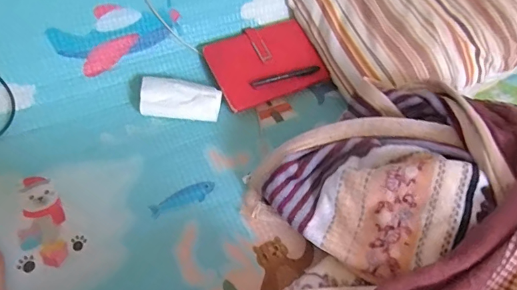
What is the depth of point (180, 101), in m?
0.753
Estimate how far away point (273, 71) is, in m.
0.821
